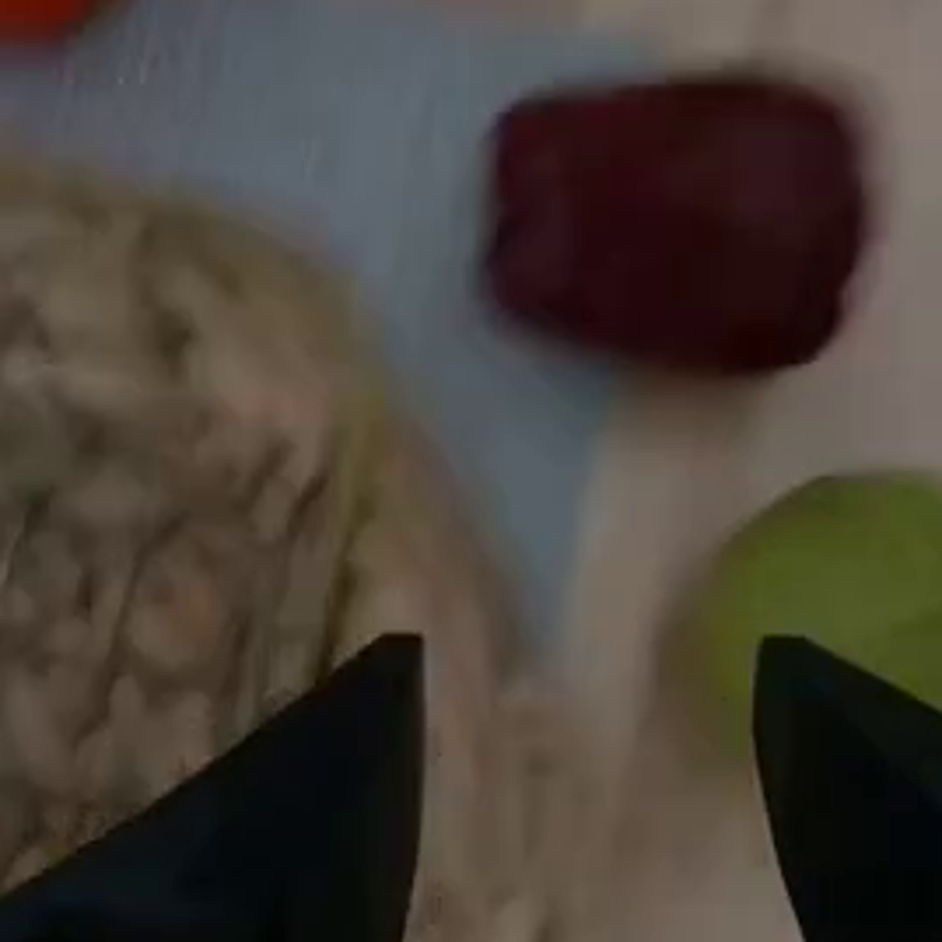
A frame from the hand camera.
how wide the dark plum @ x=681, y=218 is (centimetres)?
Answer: roughly 7.7 centimetres
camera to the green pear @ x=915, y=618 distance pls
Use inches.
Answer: The depth is 7.8 inches.
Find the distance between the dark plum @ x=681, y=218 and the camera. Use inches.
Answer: 8.8 inches.
